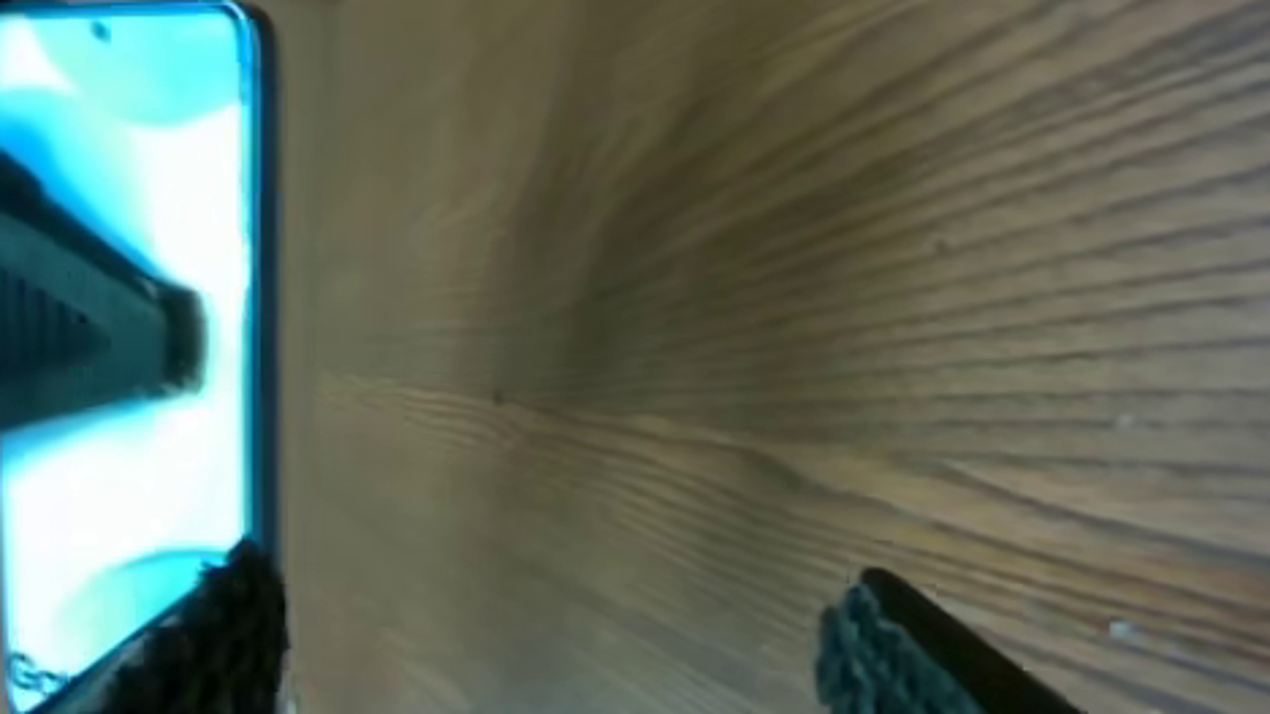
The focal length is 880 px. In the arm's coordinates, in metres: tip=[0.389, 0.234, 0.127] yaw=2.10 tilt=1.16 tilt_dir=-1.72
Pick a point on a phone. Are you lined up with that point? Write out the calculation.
Phone: at (128, 85)
Where the gripper would land, going straight down: (1228, 546)
Offset right in the image ~ -0.086 m
Offset up in the image ~ 0.081 m
Image right, in the arm's axes = (cos(yaw), sin(yaw)) = (cos(2.10), sin(2.10)) = (-0.505, 0.863)
Image up, in the arm's axes = (-sin(yaw), cos(yaw)) = (-0.863, -0.505)
Move = offset right * image right + offset up * image up = -0.086 * (-0.505, 0.863) + 0.081 * (-0.863, -0.505) = (-0.026, -0.115) m
New position = tip + move = (0.389, 0.234) + (-0.026, -0.115) = (0.363, 0.119) m
Distance to move = sqrt((-0.026)**2 + (-0.115)**2) = 0.118 m
Lined up (within 0.02 m)? 0.118 >= 0.02, so no
